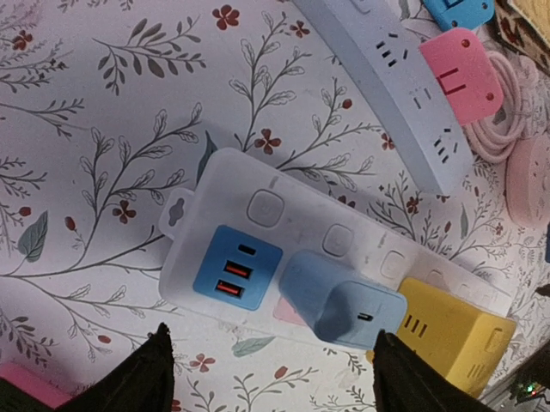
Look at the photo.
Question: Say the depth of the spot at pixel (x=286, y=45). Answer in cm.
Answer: 15.8 centimetres

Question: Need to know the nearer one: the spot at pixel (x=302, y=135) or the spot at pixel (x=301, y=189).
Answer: the spot at pixel (x=301, y=189)

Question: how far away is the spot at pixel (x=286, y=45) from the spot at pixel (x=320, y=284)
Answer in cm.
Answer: 13.6 centimetres

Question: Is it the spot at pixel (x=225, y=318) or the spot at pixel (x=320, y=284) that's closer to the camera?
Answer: the spot at pixel (x=320, y=284)

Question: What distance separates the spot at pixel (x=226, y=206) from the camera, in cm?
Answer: 12.7 centimetres

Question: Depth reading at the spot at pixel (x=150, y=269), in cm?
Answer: 14.8 centimetres

